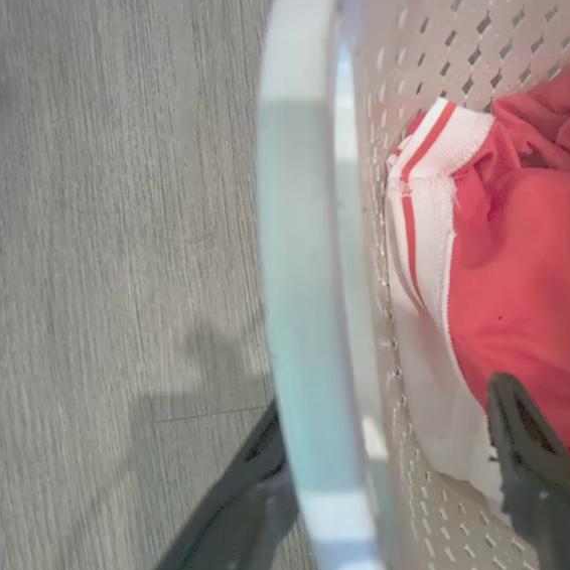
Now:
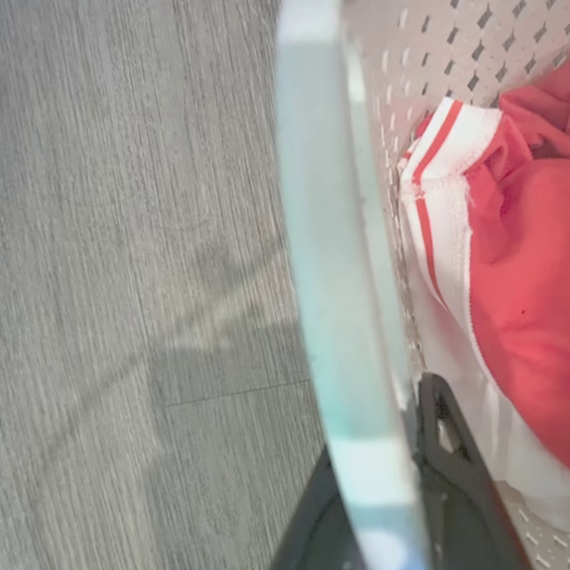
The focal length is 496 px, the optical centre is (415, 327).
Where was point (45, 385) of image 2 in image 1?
[30, 396]
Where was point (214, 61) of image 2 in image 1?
[229, 79]
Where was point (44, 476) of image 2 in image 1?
[20, 494]
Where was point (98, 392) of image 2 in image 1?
[85, 405]
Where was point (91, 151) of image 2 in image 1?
[99, 159]
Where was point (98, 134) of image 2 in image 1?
[107, 143]
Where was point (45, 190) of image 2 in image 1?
[48, 196]
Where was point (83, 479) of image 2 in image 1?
[61, 499]
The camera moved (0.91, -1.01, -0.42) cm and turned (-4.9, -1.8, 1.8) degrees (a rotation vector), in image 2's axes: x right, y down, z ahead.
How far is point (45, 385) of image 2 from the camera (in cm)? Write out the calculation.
In image 1: (30, 396)
Lens distortion: too large to triangulate
Depth ≈ 23.1 cm
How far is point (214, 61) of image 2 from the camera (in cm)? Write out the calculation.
In image 1: (229, 79)
Lens distortion: small
Corrected for the turn = (229, 79) rotated by (4.9, 1.8, -1.8) degrees = (230, 33)
Parallax in y = 33 - 61 = -28 px
Pixels from centre = 33 - 327 = -294 px
Depth = (focal length * move down - pixels from centre * move ahead) / parallax = (496 * (-1.01) - (-294) * (-0.42)) / (-28) = (-500.96 - 123.48) / (-28) = -624.44 / (-28) = 22.3 cm
